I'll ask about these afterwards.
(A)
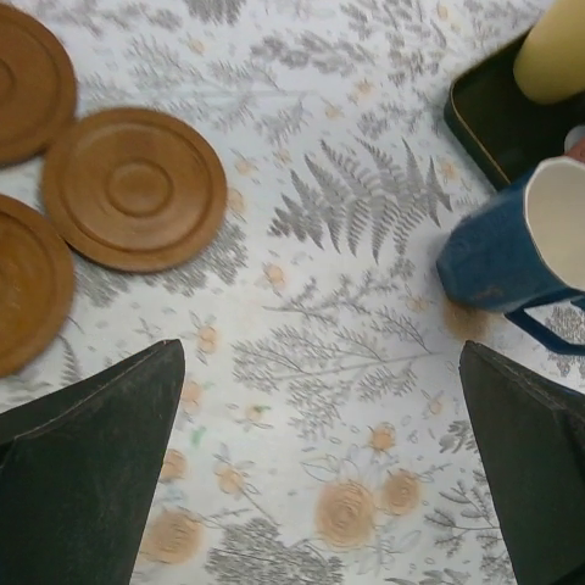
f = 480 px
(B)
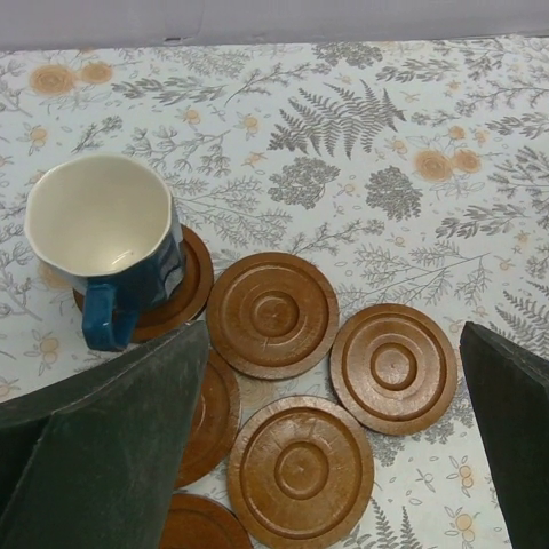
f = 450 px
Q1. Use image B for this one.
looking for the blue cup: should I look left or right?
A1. Left.

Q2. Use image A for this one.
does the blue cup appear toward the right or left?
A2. Right.

